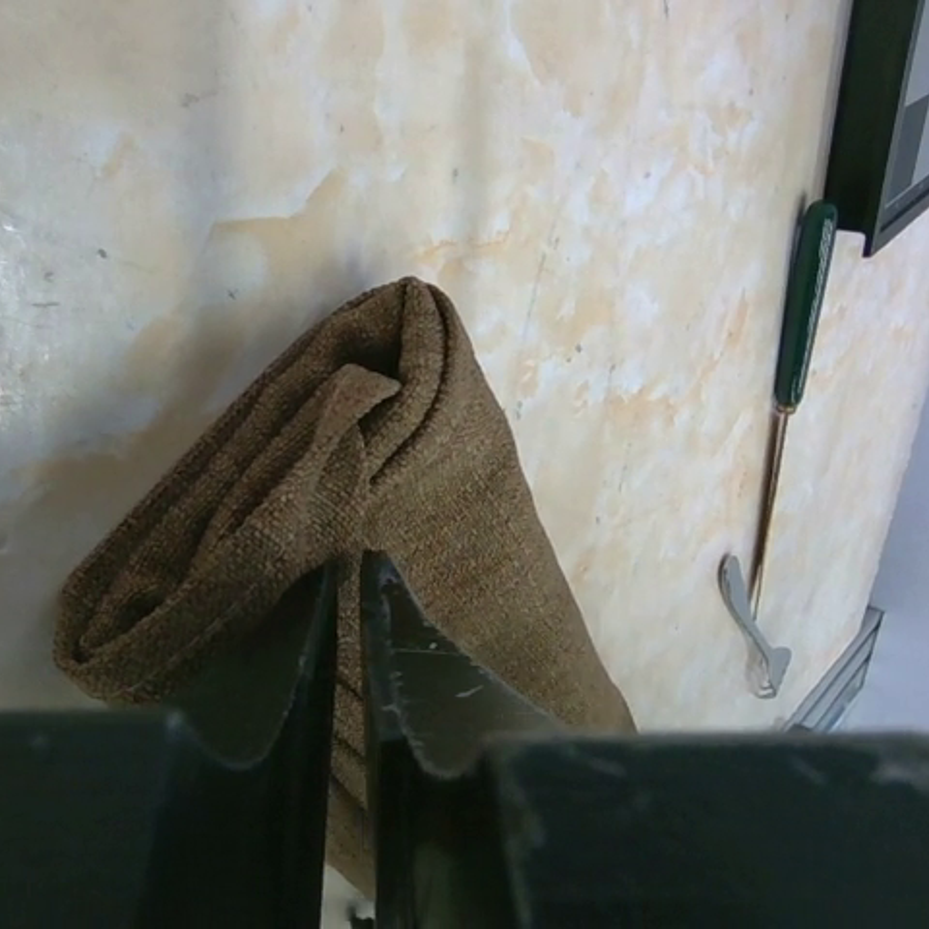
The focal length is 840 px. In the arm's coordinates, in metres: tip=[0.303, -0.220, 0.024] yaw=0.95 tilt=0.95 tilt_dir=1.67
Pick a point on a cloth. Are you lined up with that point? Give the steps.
Cloth: at (353, 459)
Going straight down, the gripper lands at: (300, 554)
Gap right in the picture ≈ -0.008 m (measured parallel to the ground, though from here the point appears right of the landing spot)
Gap up in the picture ≈ 0.025 m
Picture right, in the arm's axes = (cos(yaw), sin(yaw)) = (cos(0.95), sin(0.95)) = (0.582, 0.813)
Picture up, in the arm's axes = (-sin(yaw), cos(yaw)) = (-0.813, 0.582)
Move = gap right × picture right + gap up × picture up = -0.008 × (0.582, 0.813) + 0.025 × (-0.813, 0.582) = (-0.025, 0.008) m
Goal = tip + move = (0.303, -0.220) + (-0.025, 0.008) = (0.278, -0.212) m
Length of the move = √((-0.025)² + 0.008²) = 0.026 m
Lined up (within 0.02 m)? 0.026 ≥ 0.02, so no
